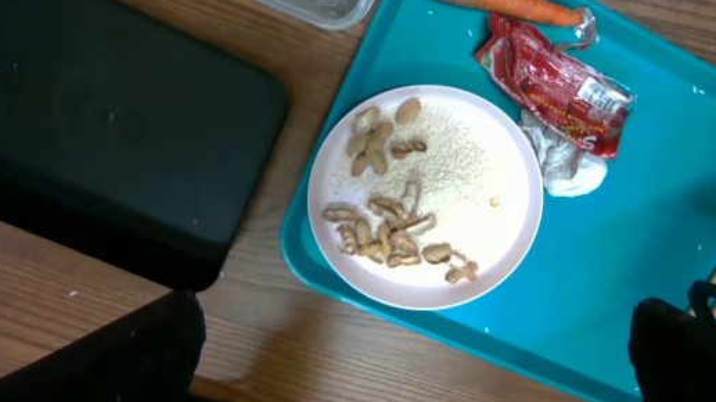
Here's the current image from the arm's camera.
What distance lies between the teal tray located at (633, 239) and the tips of the gripper? Round it. Reply in plain English.
=> Something like 0.36 m.
For alignment with the red wrapper located at (557, 86), what lateral step should the arm take? Round it. Reply in plain English.
=> Looks like 0.11 m right.
After a 0.39 m push forward along its pointing axis, is the end effector still shy of the red wrapper located at (557, 86)?
=> nope
